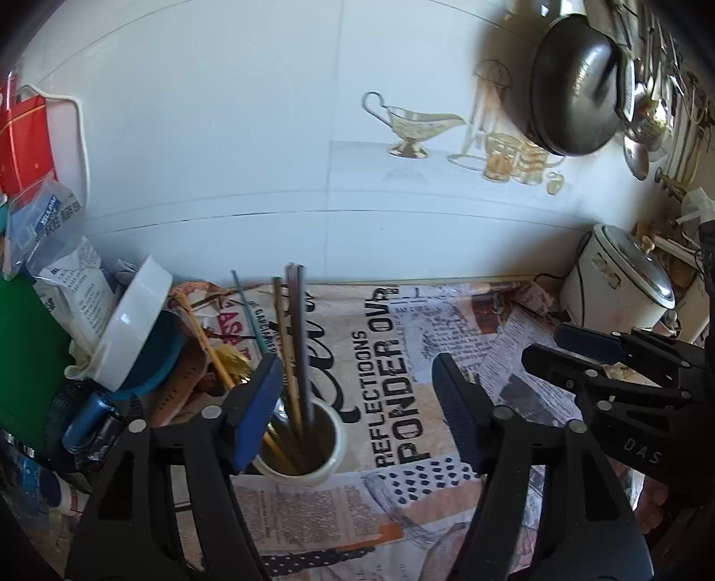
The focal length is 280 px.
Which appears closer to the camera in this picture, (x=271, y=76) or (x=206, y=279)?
(x=271, y=76)

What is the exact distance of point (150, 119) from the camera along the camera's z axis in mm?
203

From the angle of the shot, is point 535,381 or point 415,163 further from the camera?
point 535,381

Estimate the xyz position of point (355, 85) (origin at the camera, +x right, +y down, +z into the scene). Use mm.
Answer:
(-3, -219, 239)

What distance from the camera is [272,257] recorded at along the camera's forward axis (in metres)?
0.380

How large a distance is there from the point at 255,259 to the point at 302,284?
189 millimetres

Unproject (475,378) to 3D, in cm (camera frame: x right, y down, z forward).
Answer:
(17.7, 13.6, 37.2)

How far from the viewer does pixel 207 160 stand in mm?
263

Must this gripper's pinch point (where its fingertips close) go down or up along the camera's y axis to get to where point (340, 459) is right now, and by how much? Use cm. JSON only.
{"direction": "down", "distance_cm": 11.4}

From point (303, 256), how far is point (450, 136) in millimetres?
261

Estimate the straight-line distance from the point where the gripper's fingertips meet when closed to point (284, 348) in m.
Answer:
0.113

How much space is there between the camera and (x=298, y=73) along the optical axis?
8.61 inches

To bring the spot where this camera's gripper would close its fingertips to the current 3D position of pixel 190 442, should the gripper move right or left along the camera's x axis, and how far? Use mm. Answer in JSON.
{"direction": "left", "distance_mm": 49}

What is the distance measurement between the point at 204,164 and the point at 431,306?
0.418 m

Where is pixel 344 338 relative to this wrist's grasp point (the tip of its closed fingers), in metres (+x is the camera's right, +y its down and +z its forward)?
(-0.021, 0.042, 0.280)

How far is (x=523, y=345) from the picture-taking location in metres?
0.427

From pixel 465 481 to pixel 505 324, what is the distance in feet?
0.989

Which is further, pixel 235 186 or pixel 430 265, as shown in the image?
pixel 430 265

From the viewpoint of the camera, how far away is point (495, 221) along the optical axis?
40.1 centimetres

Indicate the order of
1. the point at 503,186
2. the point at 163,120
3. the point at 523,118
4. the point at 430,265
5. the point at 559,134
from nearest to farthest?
the point at 163,120
the point at 559,134
the point at 523,118
the point at 503,186
the point at 430,265

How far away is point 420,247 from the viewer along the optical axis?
16.31 inches

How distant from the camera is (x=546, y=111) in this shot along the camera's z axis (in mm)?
227

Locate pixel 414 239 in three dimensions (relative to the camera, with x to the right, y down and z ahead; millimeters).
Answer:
(83, -73, 402)

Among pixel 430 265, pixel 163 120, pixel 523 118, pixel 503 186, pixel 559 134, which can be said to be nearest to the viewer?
pixel 163 120

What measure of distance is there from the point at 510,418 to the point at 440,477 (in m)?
0.278

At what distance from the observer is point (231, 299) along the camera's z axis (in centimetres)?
36.7

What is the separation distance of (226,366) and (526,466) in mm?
228
